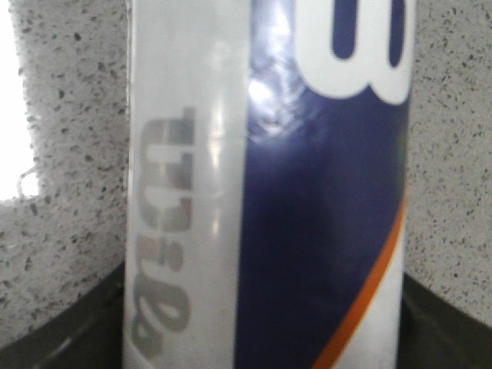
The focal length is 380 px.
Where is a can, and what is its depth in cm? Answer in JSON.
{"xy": [269, 104], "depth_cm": 7.1}
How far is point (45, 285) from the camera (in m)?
0.127
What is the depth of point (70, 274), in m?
0.129
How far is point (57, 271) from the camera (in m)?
0.127
